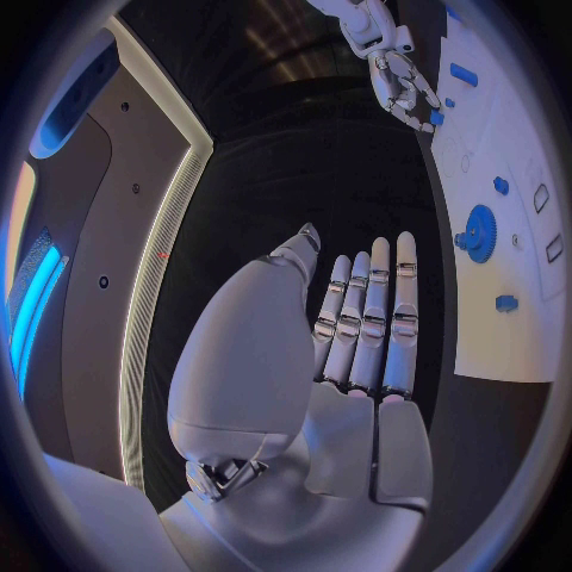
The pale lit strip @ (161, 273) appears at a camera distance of 43.3 inches.
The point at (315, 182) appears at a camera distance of 30.8 inches.
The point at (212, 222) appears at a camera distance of 40.0 inches.
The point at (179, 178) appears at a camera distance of 48.1 inches.
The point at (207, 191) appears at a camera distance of 45.9 inches.
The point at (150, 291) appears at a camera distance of 41.0 inches.
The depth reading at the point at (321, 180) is 30.5 inches.
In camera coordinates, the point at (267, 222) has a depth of 32.5 inches.
